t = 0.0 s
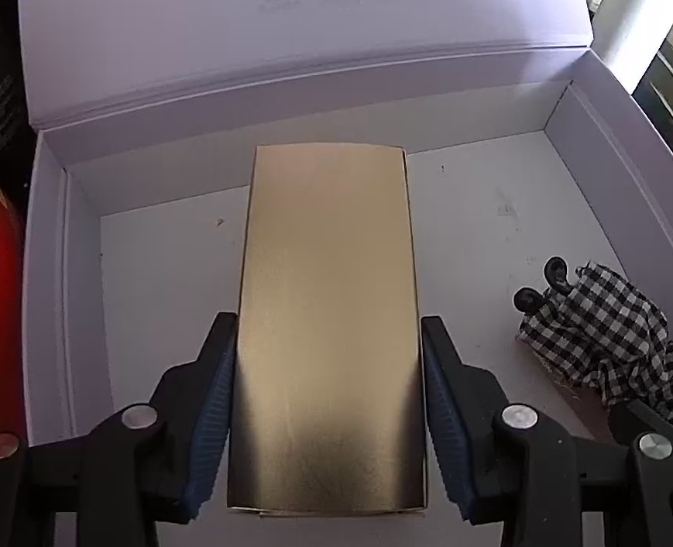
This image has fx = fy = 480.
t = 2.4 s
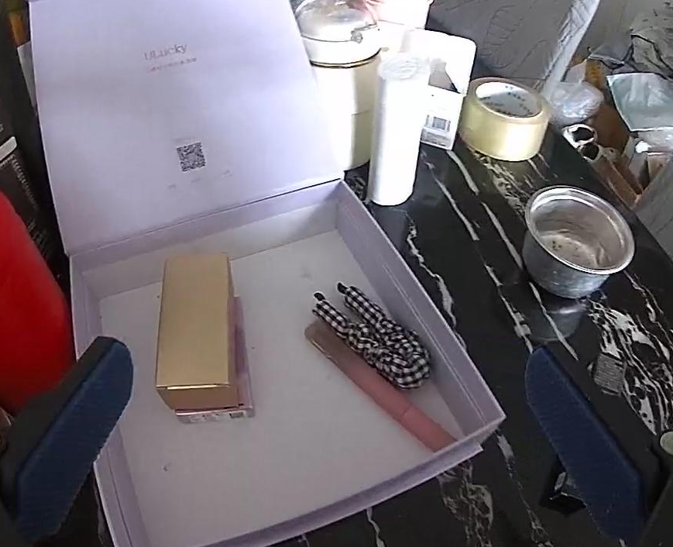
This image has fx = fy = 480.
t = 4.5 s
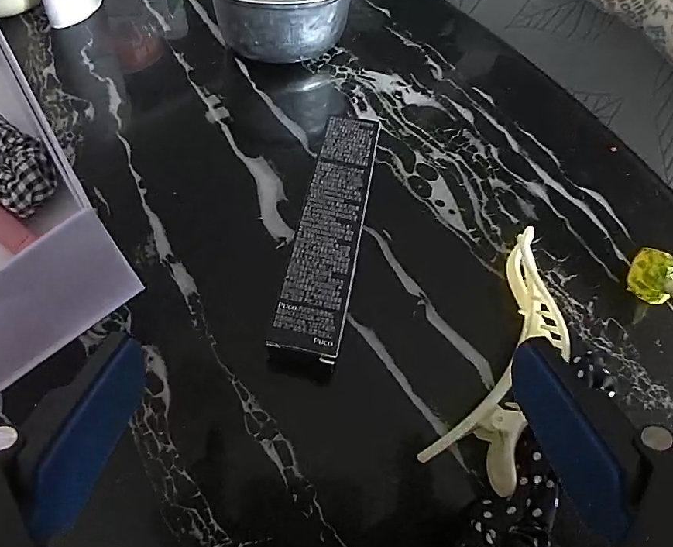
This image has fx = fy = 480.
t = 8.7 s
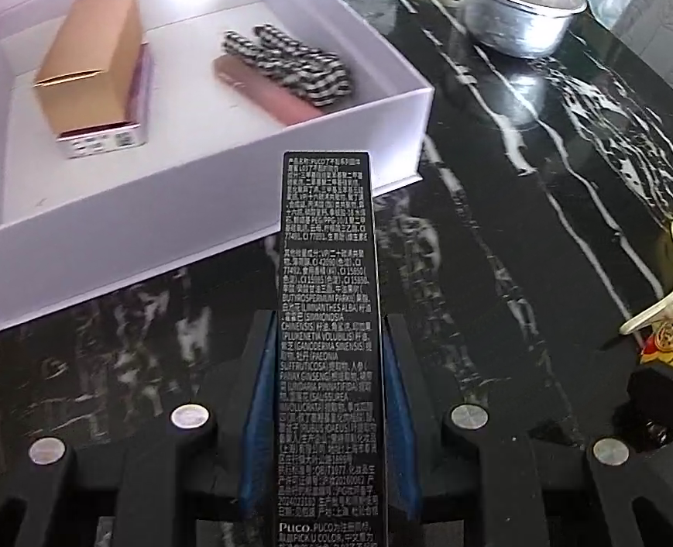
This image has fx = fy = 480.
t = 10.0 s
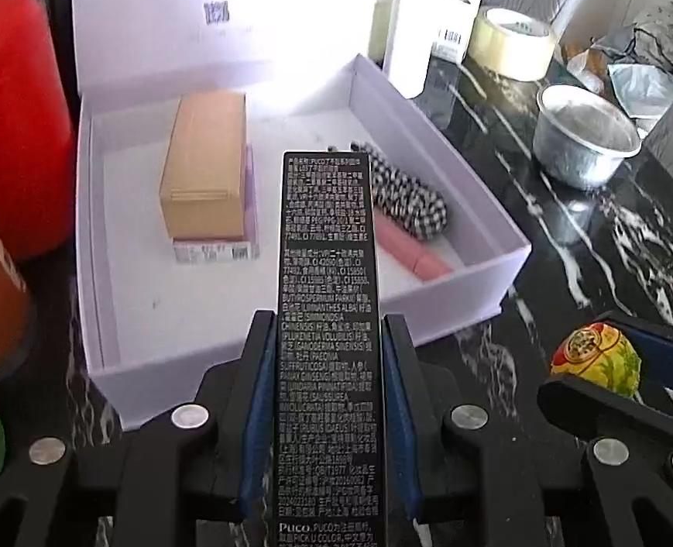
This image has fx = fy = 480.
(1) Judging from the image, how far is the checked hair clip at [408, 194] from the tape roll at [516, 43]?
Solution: 286 mm
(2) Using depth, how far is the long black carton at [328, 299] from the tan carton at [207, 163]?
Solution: 168 mm
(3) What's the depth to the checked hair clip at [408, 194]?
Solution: 299 mm
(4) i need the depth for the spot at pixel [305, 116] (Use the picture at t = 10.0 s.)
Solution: 379 mm
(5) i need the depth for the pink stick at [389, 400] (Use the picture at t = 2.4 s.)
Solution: 305 mm
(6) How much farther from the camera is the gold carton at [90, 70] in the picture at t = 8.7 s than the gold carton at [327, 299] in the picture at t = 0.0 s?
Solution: 84 mm
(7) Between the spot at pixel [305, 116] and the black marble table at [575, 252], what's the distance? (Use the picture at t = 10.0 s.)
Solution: 241 mm
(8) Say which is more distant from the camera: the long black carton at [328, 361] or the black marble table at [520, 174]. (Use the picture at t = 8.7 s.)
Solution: the black marble table
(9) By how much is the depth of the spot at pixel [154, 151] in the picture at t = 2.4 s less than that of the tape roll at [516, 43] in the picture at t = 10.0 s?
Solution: 118 mm
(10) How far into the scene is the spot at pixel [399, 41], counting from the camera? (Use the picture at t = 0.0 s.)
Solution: 148 mm
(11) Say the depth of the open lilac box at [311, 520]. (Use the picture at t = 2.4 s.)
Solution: 235 mm
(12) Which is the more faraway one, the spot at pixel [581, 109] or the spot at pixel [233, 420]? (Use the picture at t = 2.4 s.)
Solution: the spot at pixel [581, 109]
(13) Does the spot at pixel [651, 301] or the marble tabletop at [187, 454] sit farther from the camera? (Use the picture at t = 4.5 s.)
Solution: the spot at pixel [651, 301]
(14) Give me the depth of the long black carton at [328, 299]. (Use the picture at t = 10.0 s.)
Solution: 118 mm
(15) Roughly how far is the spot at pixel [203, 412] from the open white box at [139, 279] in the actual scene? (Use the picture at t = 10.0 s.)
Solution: 206 mm
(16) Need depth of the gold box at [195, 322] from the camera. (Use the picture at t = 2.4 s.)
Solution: 287 mm
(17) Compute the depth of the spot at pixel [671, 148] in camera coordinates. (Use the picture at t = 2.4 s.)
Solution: 1330 mm
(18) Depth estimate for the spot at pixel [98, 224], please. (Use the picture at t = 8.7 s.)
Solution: 168 mm
